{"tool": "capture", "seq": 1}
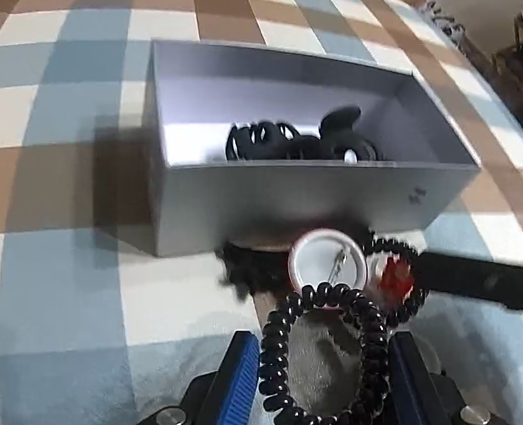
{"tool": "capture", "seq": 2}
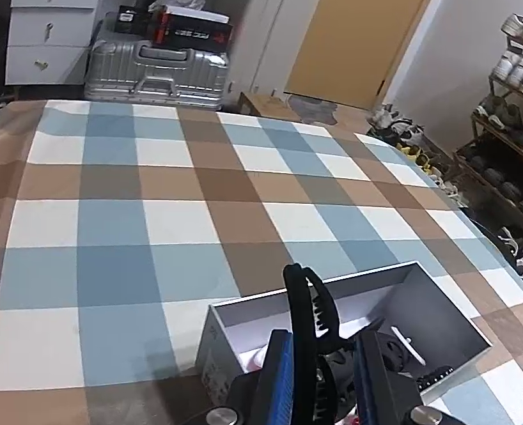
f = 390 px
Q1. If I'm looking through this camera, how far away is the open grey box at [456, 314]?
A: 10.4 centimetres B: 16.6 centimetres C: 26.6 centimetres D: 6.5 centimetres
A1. C

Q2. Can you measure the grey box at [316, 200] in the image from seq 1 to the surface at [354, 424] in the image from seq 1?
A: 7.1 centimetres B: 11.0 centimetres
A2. B

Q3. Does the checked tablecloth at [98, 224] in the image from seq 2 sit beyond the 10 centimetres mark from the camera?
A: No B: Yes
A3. B

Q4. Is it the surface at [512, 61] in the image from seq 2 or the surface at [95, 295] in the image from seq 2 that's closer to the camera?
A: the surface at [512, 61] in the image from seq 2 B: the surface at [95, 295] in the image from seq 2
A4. B

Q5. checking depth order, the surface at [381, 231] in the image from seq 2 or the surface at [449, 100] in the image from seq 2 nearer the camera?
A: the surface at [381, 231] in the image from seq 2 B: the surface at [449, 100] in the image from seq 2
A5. A

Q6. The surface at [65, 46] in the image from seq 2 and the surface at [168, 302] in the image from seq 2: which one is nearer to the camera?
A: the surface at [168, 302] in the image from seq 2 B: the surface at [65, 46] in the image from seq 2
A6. A

